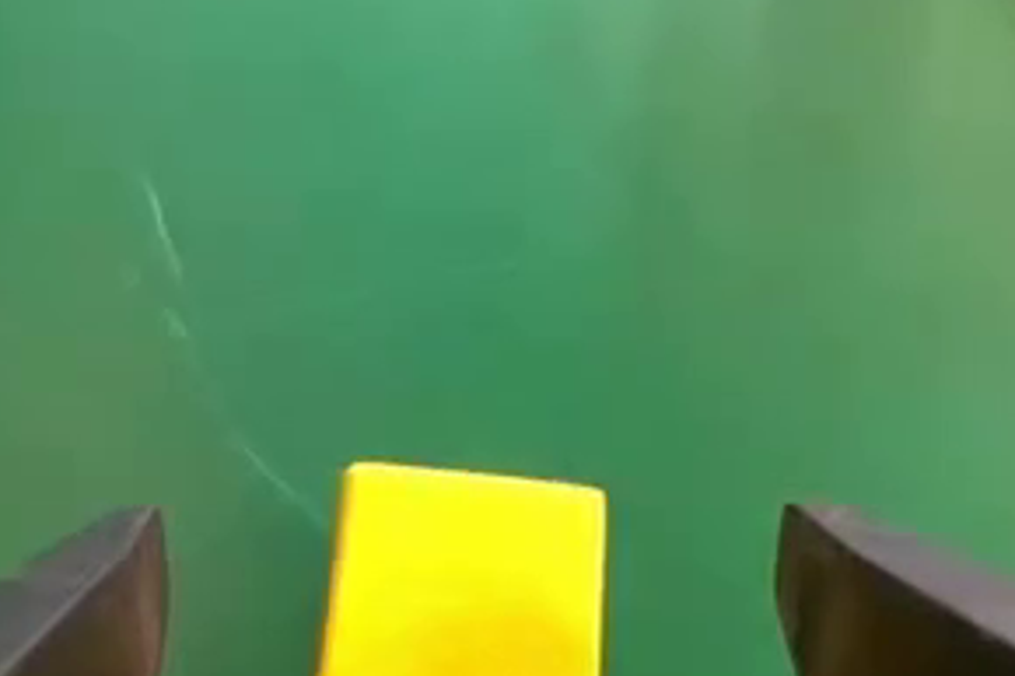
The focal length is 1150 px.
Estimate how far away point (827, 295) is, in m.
0.175
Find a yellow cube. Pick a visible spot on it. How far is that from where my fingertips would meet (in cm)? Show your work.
Where the fingertips would meet: pixel (491, 553), depth ≈ 10.9 cm
Yellow cube: pixel (460, 611), depth ≈ 12.7 cm
Forward = object depth − fingertip depth = 12.7 − 10.9 = 1.8 cm
Right of the fingertips ≈ -0.2 cm
Down from the fingertips ≈ 0.9 cm
Straight-line distance = √(forward² + right² + down²) = √(1.8² + (-0.2)² + 0.9²) = 2.0 cm
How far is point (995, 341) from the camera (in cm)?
17.4
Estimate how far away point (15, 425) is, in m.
0.161
